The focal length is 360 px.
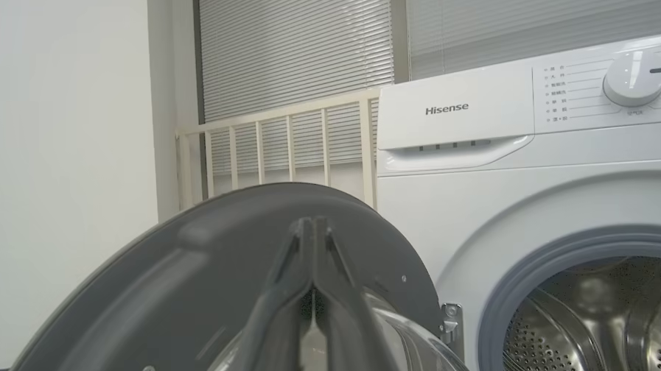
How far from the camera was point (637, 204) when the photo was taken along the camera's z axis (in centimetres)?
40.6

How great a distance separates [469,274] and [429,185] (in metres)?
0.136

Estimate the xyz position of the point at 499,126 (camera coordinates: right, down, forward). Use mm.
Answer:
(215, -74, 466)

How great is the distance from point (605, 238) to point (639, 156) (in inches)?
3.92

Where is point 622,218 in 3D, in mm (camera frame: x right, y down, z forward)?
(333, 38, 414)

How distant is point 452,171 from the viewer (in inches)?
19.77

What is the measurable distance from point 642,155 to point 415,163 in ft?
0.833

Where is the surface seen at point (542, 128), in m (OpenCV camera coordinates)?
(0.255, -0.068, 0.441)

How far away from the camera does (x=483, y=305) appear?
0.496m

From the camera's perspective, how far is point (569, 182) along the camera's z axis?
431mm

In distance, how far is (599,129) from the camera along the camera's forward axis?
0.412 m

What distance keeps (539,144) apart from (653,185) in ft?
0.400

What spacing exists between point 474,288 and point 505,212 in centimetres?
11.6

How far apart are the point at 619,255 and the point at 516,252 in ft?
0.352

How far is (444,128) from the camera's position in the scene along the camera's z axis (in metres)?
0.504

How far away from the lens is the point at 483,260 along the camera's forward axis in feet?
1.619

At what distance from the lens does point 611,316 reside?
462 millimetres

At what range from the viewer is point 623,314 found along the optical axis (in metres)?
0.457
